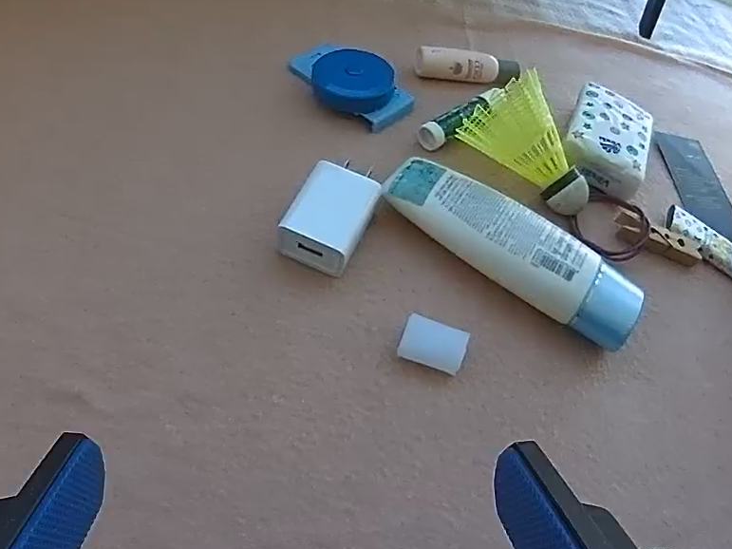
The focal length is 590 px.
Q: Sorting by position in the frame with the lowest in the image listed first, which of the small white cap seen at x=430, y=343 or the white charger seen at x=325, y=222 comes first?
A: The small white cap.
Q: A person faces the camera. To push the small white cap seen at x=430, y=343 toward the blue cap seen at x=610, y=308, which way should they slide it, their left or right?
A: Left.
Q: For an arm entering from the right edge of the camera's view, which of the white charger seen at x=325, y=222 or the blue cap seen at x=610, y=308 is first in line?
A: The blue cap.
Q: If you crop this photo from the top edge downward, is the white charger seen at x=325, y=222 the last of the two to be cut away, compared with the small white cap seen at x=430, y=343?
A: No.
